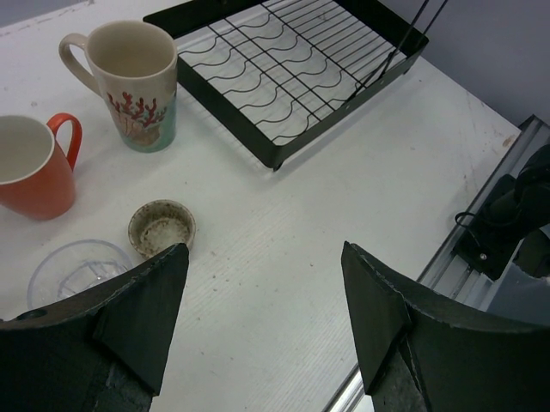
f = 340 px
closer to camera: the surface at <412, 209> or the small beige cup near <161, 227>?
small beige cup near <161, 227>
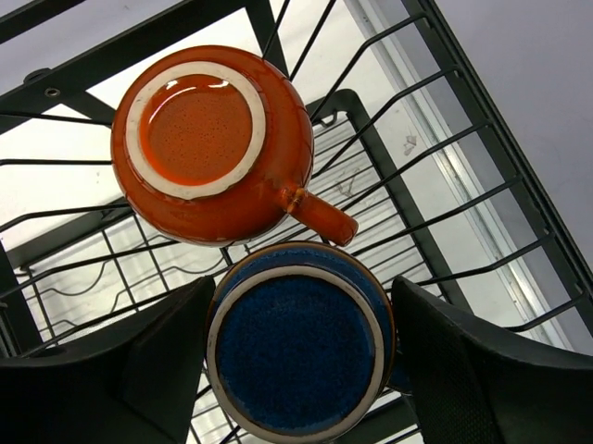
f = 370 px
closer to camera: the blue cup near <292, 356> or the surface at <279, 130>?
blue cup near <292, 356>
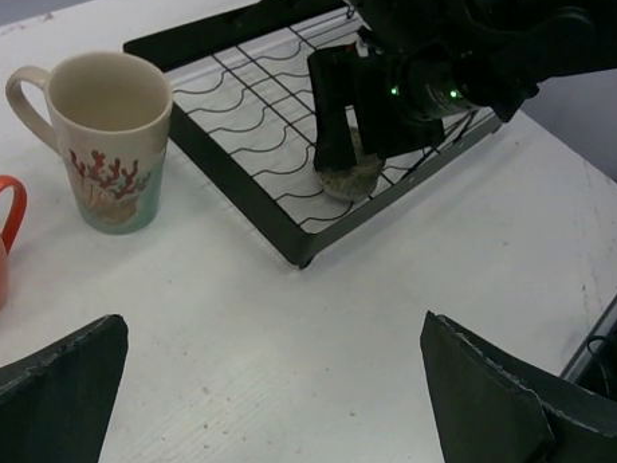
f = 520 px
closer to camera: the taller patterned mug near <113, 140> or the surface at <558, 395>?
surface at <558, 395>
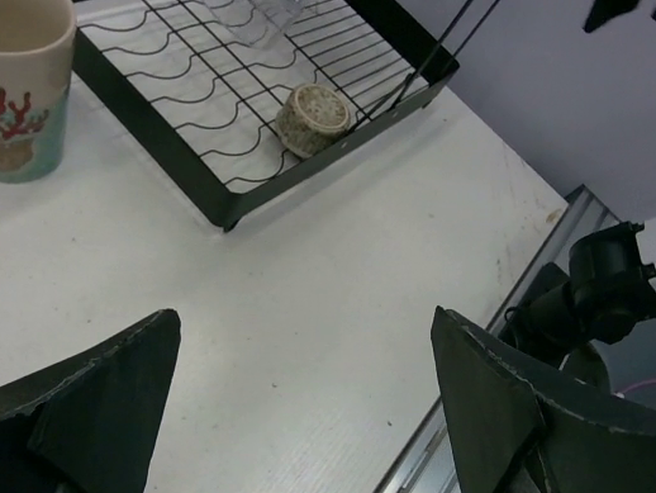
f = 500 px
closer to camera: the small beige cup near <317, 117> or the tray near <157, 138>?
tray
